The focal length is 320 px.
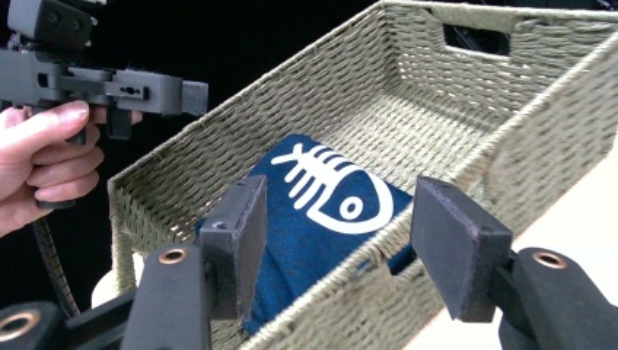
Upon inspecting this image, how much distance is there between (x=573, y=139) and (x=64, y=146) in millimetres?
365

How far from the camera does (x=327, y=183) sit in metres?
0.30

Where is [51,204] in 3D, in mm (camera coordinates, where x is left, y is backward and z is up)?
(196, -240, -23)

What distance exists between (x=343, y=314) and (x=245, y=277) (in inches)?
4.37

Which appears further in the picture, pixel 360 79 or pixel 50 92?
pixel 360 79

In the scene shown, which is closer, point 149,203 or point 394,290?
point 394,290

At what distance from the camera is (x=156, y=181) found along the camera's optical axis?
34.8 cm

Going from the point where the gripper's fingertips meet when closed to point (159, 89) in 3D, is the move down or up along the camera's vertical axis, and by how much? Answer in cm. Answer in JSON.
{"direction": "up", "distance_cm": 5.9}

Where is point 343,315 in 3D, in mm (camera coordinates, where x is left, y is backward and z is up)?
(-19, -172, -77)

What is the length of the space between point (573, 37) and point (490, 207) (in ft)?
0.52

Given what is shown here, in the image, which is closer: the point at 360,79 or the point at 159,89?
the point at 159,89

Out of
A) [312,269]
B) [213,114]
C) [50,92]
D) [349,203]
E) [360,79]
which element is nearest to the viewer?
[50,92]

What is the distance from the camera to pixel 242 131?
14.72 inches

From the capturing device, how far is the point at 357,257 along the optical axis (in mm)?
160

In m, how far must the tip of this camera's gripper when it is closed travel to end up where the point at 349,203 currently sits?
0.17

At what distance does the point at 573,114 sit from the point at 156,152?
36.2 cm

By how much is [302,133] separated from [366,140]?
0.08 metres

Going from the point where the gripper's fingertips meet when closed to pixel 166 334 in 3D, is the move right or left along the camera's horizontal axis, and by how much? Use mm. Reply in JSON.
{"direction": "left", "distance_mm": 30}

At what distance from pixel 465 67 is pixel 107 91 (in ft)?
1.13

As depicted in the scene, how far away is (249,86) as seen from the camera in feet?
1.17

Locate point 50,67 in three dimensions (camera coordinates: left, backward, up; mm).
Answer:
(147, -179, 61)

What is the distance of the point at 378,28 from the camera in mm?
404

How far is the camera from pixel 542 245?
0.24 meters

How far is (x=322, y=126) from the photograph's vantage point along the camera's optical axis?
16.80 inches

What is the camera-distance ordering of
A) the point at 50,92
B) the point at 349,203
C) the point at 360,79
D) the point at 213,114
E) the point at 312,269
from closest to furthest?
the point at 50,92
the point at 312,269
the point at 349,203
the point at 213,114
the point at 360,79

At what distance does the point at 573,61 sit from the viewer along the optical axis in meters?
0.25

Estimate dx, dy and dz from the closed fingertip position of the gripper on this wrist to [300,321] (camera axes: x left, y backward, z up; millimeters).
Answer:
(13, -43, -66)
